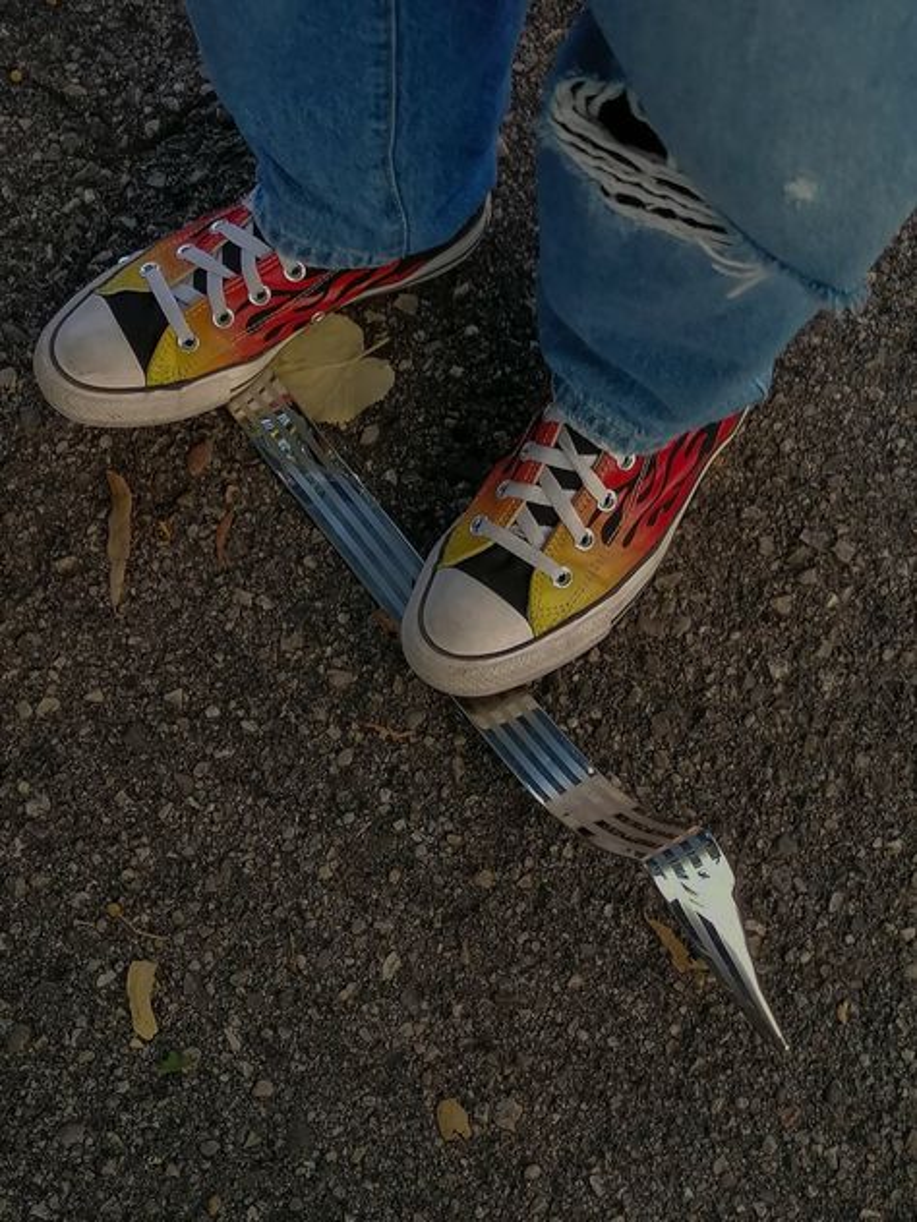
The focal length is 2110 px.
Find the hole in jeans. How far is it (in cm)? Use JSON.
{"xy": [641, 173], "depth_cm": 92.2}
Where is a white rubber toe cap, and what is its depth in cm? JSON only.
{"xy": [471, 617], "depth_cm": 114.8}
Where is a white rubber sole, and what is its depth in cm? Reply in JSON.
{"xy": [200, 387], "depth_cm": 120.4}
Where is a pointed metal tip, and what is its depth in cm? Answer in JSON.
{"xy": [712, 921], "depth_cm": 116.4}
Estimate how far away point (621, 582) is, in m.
1.177
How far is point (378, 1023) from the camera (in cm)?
115.8
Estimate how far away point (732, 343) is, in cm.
97.8
